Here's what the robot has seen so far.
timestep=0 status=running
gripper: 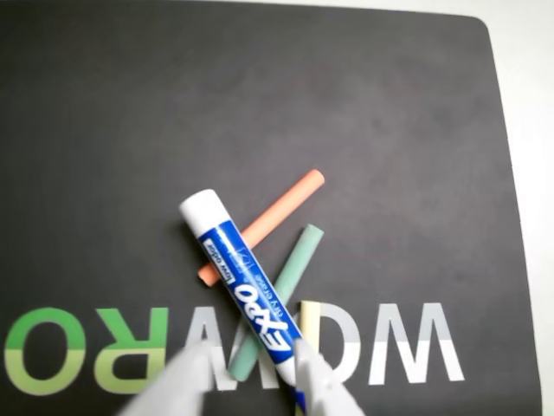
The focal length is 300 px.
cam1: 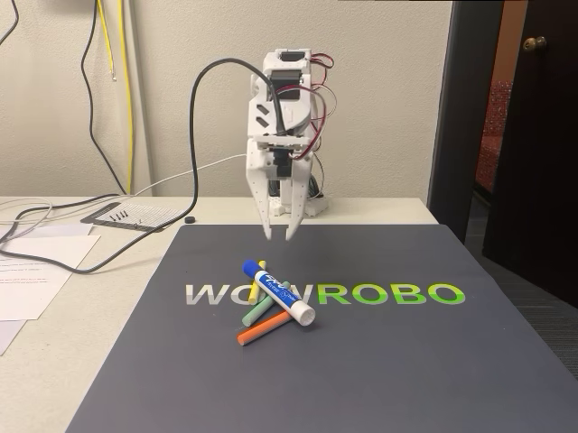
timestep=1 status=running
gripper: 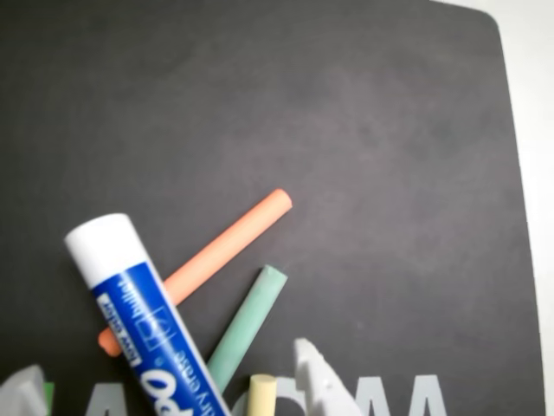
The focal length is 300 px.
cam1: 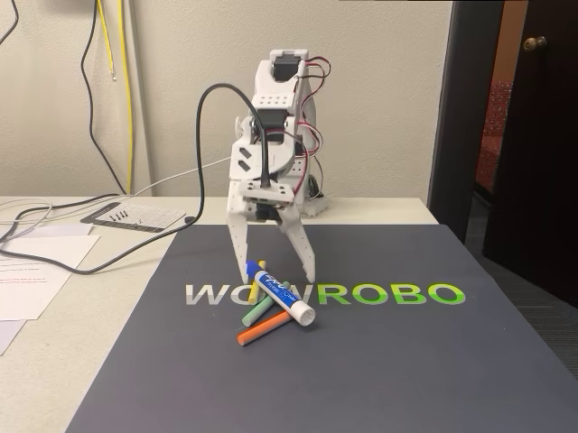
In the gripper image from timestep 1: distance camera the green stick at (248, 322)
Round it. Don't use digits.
Eleven centimetres
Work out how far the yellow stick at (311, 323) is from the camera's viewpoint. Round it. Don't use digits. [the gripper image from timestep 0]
Fifteen centimetres
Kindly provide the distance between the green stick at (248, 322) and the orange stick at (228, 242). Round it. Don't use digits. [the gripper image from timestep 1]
Three centimetres
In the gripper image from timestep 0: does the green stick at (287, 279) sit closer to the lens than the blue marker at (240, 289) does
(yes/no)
No
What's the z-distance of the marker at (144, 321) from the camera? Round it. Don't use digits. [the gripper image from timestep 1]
Eight centimetres
